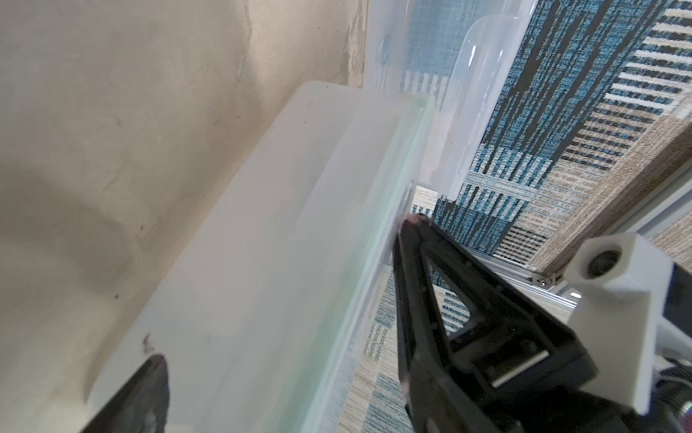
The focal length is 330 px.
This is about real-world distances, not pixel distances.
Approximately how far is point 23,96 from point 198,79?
0.056 m

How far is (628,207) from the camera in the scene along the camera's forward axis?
1.956 feet

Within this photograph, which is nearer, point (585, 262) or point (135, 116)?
point (135, 116)

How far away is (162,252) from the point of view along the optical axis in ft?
0.386

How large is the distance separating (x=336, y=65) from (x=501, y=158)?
467 millimetres

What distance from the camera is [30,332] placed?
7.9 centimetres

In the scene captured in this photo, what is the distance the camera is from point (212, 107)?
119 mm

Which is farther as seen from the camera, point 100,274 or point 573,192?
point 573,192

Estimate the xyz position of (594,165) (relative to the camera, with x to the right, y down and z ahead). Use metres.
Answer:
(0.363, -0.076, 0.560)

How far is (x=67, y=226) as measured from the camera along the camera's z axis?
0.079m

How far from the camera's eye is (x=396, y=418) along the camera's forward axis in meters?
0.693

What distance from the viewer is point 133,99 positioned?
85mm

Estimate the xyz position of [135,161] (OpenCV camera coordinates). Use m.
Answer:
(-0.065, -0.016, 0.093)

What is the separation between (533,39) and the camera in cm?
44.4

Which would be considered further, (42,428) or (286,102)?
(286,102)

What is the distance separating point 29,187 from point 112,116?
0.086ft

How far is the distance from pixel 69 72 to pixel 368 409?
2.429 feet

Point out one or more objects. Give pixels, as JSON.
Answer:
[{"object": "small frosted plastic lunch box", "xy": [232, 292]}]
